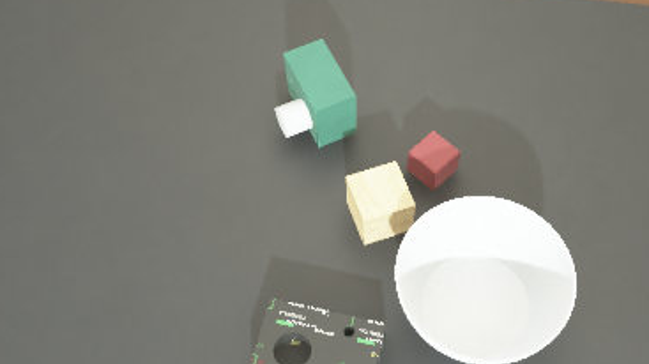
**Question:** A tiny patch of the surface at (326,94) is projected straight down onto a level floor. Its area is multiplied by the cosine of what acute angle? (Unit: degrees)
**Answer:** 1°

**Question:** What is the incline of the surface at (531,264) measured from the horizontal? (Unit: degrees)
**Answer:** 65°

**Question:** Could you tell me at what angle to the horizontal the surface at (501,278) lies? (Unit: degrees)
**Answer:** 1°

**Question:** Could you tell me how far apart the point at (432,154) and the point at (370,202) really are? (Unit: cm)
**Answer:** 7.2 cm

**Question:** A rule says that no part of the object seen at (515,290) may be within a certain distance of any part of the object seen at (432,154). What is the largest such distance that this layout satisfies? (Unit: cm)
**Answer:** 5.0 cm

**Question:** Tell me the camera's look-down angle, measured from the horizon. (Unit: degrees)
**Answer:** 60°

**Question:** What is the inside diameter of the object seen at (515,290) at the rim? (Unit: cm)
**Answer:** 12.2 cm

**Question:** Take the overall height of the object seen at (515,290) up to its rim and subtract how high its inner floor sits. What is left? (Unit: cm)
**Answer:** 5.6 cm

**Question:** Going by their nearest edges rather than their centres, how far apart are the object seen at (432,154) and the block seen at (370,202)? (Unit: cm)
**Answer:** 1.9 cm

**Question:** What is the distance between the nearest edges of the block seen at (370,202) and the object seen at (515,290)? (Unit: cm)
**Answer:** 2.3 cm

